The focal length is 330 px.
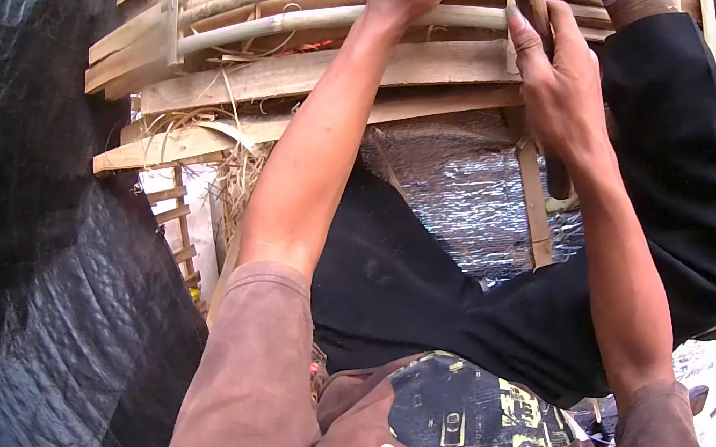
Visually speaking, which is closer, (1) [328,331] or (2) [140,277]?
(1) [328,331]

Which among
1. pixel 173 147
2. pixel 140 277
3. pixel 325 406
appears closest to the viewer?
pixel 325 406

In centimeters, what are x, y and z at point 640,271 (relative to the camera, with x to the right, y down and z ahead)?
(21.7, 4.5, 18.7)

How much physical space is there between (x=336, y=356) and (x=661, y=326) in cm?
38.8

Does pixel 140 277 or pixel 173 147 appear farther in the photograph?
pixel 140 277

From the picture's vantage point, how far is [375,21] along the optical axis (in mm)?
256

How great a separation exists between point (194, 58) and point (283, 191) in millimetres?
324

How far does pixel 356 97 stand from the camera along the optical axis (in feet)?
0.854

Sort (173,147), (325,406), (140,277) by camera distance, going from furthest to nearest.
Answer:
(140,277) → (173,147) → (325,406)

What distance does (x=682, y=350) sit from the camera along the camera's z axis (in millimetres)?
370

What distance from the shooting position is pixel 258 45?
38.4 centimetres

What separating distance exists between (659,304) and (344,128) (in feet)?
1.021

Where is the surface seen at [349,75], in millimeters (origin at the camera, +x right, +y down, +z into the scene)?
(-10, -123, 256)

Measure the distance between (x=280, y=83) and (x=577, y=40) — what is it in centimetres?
33.8

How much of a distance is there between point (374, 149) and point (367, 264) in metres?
0.166

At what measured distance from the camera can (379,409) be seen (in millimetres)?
308

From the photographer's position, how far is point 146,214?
633 millimetres

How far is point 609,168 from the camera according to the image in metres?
0.184

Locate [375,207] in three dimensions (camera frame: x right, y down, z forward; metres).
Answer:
(0.027, -0.024, 0.494)

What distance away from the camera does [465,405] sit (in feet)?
0.925

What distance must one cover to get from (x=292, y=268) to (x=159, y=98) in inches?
16.69

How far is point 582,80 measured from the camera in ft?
0.564
